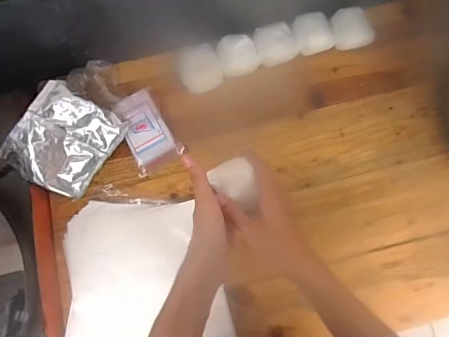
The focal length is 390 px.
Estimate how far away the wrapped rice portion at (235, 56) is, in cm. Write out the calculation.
Opposite edges: (229, 35), (243, 75)
Real size ≈ 8.2 cm
Apparent size = √((243 − 229)² + (75 − 35)²) = 42 px
Distance = focal length × real size ÷ apparent size = 390 × 8.2 ÷ 42 = 76.1 cm
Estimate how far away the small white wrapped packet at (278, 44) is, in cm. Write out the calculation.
Opposite edges: (269, 24), (282, 63)
Real size ≈ 7.9 cm
Apparent size = √((282 − 269)² + (63 − 24)²) = 41 px
Distance = focal length × real size ÷ apparent size = 390 × 7.9 ÷ 41 = 75.1 cm
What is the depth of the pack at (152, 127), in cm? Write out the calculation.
Opposite edges: (123, 98), (160, 160)
Real size ≈ 13.4 cm
Apparent size = √((160 − 123)² + (160 − 98)²) = 72 px
Distance = focal length × real size ÷ apparent size = 390 × 13.4 ÷ 72 = 72.6 cm
